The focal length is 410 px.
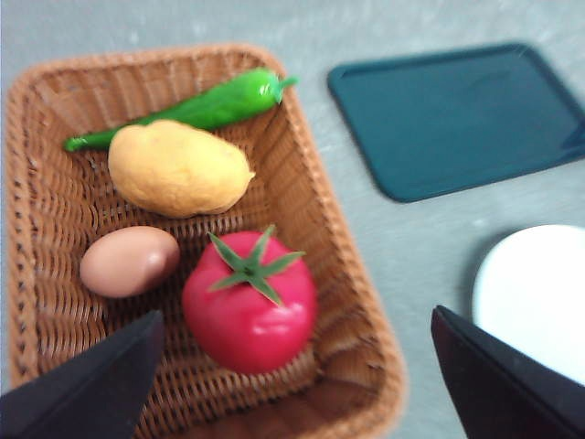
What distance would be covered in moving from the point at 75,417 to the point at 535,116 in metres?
0.484

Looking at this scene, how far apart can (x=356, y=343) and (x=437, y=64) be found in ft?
1.111

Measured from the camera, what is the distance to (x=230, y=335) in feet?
0.722

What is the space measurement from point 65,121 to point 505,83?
1.420 ft

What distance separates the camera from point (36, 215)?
25.1 centimetres

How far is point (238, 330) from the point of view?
0.218 m

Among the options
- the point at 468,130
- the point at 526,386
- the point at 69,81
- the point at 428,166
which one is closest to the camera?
the point at 526,386

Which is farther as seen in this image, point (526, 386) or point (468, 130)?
point (468, 130)

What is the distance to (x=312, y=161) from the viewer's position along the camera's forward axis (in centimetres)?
29.5

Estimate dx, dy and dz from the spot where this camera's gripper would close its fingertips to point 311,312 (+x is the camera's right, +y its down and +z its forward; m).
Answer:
(0.006, 0.023, 0.113)

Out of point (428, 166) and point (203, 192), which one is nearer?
point (203, 192)

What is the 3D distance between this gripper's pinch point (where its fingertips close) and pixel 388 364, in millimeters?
131

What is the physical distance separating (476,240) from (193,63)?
27.7 cm

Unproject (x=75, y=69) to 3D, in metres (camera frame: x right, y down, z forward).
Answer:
(-0.163, -0.109, 0.303)

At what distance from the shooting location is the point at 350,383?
25.1cm

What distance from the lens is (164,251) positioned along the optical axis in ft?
0.879

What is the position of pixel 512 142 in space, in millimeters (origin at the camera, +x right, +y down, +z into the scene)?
(212, -78, 416)

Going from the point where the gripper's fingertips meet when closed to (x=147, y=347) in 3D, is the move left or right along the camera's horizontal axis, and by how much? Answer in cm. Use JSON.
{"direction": "left", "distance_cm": 4.1}

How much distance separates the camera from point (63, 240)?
265 millimetres

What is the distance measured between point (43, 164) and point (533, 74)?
1.615ft

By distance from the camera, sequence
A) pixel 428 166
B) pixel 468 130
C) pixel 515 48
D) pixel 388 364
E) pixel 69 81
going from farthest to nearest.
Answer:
pixel 515 48 → pixel 468 130 → pixel 428 166 → pixel 69 81 → pixel 388 364

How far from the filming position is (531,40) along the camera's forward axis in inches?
19.80

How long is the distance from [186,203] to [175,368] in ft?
0.351

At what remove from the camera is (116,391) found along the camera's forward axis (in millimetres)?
97

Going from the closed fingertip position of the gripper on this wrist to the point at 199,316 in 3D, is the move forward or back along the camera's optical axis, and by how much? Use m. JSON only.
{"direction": "forward", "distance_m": 0.106}

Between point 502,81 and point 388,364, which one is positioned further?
point 502,81

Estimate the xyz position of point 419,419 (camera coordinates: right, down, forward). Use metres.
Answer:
(0.082, 0.136, 0.285)
